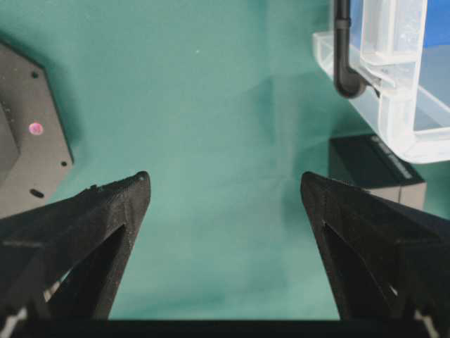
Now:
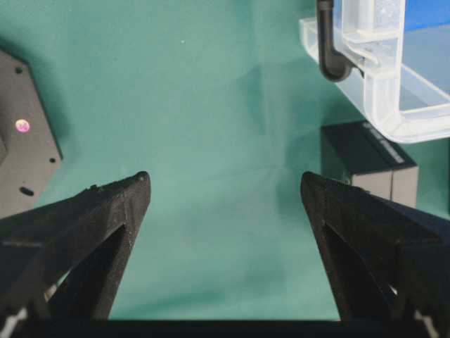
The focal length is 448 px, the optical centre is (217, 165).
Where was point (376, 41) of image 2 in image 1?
[394, 64]
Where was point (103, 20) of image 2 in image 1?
[119, 28]
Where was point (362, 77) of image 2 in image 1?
[377, 96]
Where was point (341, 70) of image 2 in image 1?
[355, 87]
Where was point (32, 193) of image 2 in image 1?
[42, 196]
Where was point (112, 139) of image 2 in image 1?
[123, 144]
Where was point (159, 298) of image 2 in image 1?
[162, 302]
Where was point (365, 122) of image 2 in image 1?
[374, 136]
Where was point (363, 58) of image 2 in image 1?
[380, 79]
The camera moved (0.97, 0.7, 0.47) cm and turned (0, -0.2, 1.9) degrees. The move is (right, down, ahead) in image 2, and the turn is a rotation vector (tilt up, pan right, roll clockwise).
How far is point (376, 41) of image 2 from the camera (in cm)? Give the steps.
Match in image 1: (394, 64)
Lens distortion: small
Corrected for the turn = (394, 64) rotated by (0, 0.2, -1.9) degrees = (392, 58)
Disparity in y = 58 - 41 = 17 px
Pixels from centre = 58 - 165 = -107 px
Depth = (focal length * move down - pixels from centre * move ahead) / disparity = (448 * 0.7 - (-107) * 0.47) / 17 = (313.6 - (-50.29)) / 17 = 363.89 / 17 = 21.4 cm
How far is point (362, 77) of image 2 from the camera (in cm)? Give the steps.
Match in image 1: (377, 96)
Lens distortion: small
Corrected for the turn = (377, 96) rotated by (0, 0.2, -1.9) degrees = (376, 91)
Disparity in x = 376 - 362 = 14 px
Pixels from centre = 376 - 217 = 159 px
Depth = (focal length * move right - pixels from centre * move ahead) / disparity = (448 * 0.97 - 159 * 0.47) / 14 = (434.56 - 74.73) / 14 = 359.83 / 14 = 25.7 cm
